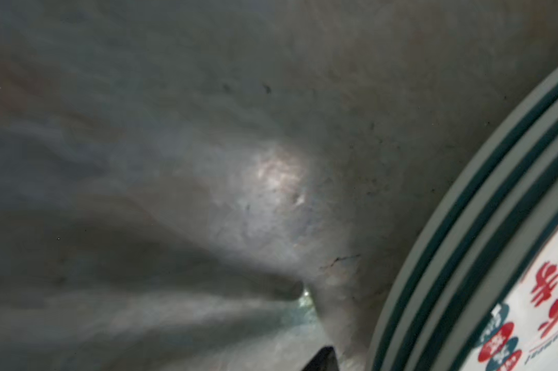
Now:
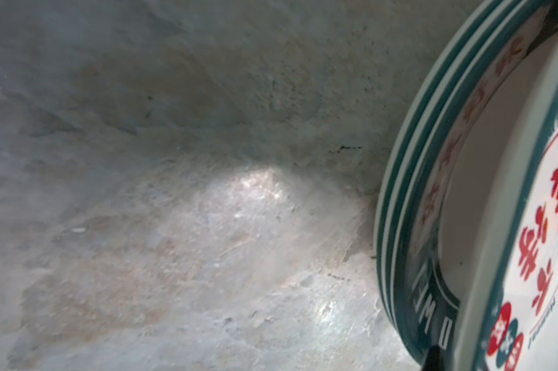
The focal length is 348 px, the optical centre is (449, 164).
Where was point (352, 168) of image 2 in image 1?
[347, 278]
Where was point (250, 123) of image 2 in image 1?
[215, 260]
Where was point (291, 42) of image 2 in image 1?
[273, 158]
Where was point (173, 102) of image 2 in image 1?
[99, 258]
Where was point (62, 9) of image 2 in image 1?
out of view
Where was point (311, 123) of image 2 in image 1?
[297, 243]
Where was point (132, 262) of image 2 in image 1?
out of view
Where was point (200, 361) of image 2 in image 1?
out of view
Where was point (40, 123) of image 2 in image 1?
out of view
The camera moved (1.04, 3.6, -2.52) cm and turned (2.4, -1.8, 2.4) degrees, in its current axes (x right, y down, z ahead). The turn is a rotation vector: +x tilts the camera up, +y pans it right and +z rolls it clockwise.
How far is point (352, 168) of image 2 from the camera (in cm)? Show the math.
Match in image 1: (347, 278)
Lens distortion: small, but non-square pixels can throw off triangulation
Depth ~ 12.8 cm
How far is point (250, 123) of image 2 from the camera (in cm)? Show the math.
Match in image 1: (215, 260)
Lens distortion: small, but non-square pixels can throw off triangulation
Depth ~ 10.1 cm
